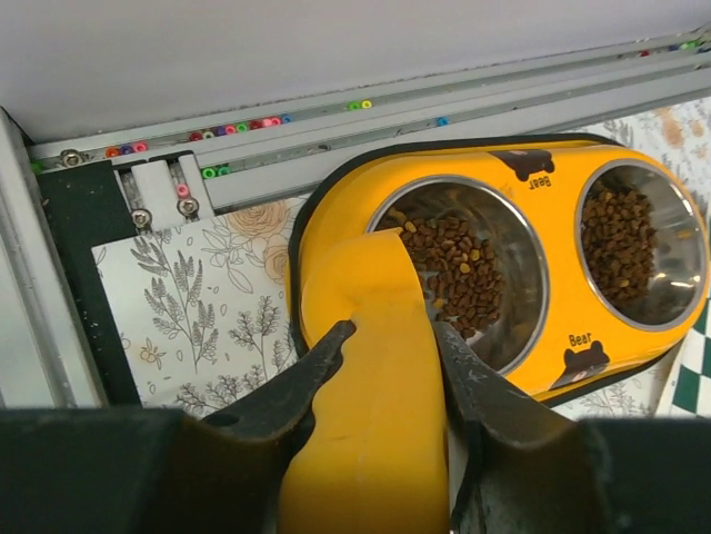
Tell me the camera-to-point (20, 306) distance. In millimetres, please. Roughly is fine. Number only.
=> 278
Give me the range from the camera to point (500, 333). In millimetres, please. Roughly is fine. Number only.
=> 326
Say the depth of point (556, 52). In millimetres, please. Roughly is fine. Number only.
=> 468
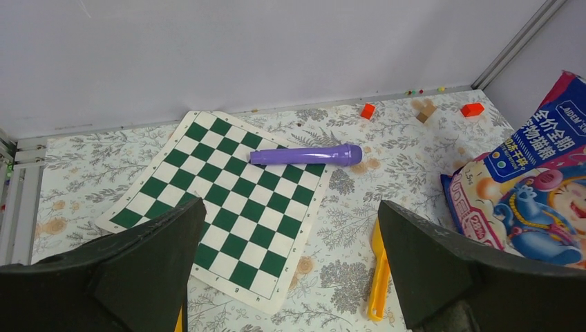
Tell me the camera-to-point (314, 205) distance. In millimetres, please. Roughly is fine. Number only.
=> 587
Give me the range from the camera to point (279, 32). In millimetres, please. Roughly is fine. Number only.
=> 547
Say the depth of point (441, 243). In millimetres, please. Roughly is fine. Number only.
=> 89
